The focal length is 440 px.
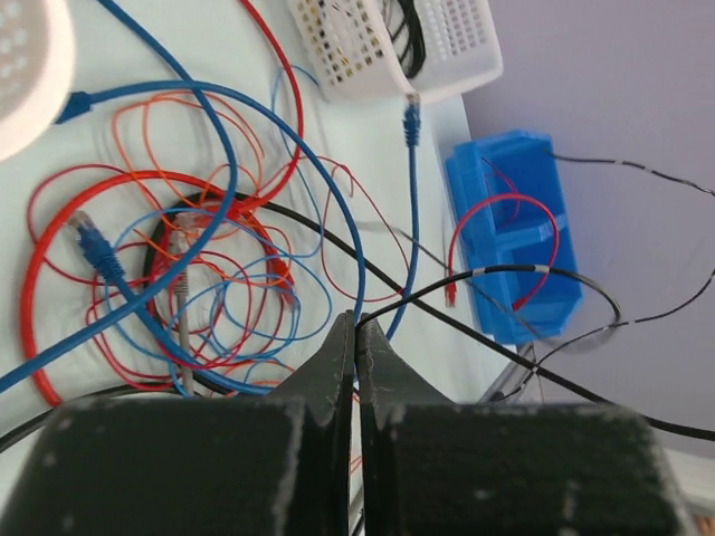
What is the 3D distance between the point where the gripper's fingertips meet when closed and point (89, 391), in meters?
0.183

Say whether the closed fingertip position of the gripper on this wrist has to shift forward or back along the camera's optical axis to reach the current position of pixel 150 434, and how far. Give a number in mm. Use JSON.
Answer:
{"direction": "back", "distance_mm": 117}

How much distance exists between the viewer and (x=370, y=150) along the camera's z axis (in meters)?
0.503

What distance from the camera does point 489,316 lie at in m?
0.663

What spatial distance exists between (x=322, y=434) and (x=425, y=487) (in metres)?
0.014

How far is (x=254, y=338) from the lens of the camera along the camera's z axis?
336mm

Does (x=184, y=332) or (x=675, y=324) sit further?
(x=675, y=324)

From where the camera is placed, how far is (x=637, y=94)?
2.264 ft

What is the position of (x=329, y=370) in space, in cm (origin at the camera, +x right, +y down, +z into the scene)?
(-0.7, 2.1, 9.4)

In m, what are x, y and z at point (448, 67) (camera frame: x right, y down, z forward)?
(0.126, -0.295, 0.628)

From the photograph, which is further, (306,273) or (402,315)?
(402,315)

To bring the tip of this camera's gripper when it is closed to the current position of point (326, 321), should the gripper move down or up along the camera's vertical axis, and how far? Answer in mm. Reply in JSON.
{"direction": "down", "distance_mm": 28}

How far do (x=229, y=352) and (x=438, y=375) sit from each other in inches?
12.60

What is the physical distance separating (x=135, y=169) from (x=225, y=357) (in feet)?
0.463

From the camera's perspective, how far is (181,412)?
0.110ft

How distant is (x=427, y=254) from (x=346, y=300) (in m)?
0.184

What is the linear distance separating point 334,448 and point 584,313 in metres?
0.866

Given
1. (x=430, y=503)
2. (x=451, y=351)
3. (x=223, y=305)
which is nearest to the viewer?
(x=430, y=503)

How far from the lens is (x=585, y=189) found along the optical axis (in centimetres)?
76.0

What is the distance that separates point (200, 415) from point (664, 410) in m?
0.937

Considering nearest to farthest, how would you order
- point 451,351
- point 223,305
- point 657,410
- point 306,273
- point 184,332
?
point 184,332
point 223,305
point 306,273
point 451,351
point 657,410

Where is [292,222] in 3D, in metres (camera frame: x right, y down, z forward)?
(-0.061, -0.043, 0.387)

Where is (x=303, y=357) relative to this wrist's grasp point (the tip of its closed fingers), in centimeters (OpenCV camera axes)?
(-4.8, 5.7, 22.8)

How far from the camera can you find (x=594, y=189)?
75.2cm

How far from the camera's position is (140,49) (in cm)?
29.5

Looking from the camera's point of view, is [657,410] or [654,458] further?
[657,410]

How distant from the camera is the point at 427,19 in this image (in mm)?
619
